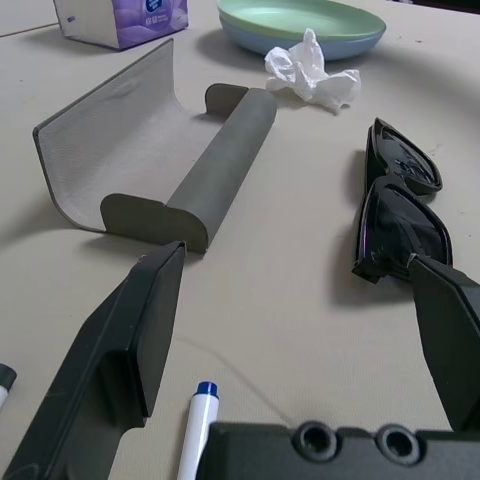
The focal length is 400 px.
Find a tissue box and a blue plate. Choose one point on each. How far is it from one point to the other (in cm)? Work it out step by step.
Tissue box: at (117, 24), depth ≈ 40.7 cm
Blue plate: at (335, 49), depth ≈ 40.4 cm
Gap in the image plane ≈ 22.7 cm
Depth gap = 40.7 - 40.4 = 0.3 cm
Distance = √(gap in the image plane² + depth gap²) = √(22.7² + 0.3²) = 22.7 cm
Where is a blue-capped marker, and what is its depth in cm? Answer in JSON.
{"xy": [204, 405], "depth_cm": 14.3}
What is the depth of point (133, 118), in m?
0.268
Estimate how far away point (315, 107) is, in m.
0.346
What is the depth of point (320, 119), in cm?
32.8
